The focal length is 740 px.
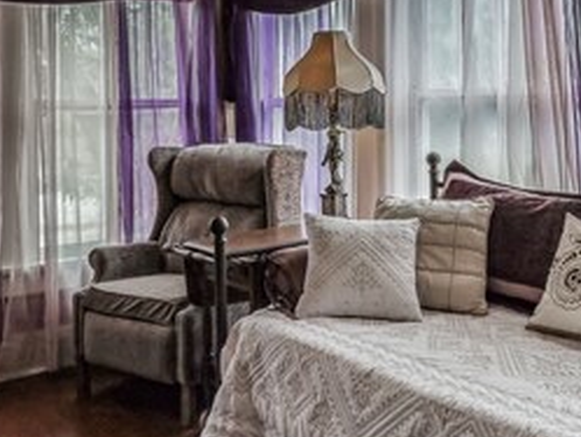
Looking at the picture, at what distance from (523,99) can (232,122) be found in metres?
1.88

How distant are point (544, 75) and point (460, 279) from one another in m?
0.88

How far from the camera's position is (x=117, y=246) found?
3685mm

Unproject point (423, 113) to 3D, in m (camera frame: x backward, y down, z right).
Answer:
(-3.42, -0.50, 0.62)

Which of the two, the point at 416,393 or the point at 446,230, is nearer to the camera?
the point at 416,393

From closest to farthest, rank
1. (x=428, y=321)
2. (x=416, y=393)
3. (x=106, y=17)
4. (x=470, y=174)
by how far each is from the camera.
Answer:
(x=416, y=393)
(x=428, y=321)
(x=470, y=174)
(x=106, y=17)

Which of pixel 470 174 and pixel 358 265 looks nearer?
pixel 358 265

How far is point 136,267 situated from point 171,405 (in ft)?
2.21

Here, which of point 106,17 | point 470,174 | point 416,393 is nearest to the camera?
point 416,393

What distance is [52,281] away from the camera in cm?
380

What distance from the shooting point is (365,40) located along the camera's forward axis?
3.68 metres

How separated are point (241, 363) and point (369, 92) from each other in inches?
52.2

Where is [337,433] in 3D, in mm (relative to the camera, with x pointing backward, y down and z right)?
(-2142, 574, 127)

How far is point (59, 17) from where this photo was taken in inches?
144

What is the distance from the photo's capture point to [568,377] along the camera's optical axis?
6.47 ft

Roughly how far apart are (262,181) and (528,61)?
1.27 metres

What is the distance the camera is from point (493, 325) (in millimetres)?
2413

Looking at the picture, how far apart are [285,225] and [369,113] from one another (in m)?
0.64

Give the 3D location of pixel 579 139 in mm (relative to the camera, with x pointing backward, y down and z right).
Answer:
(-2728, -300, 1064)

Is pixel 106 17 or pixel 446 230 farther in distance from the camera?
pixel 106 17

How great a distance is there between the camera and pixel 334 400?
2.15 meters

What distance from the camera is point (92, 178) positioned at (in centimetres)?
387

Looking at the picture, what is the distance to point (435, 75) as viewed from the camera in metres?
3.33
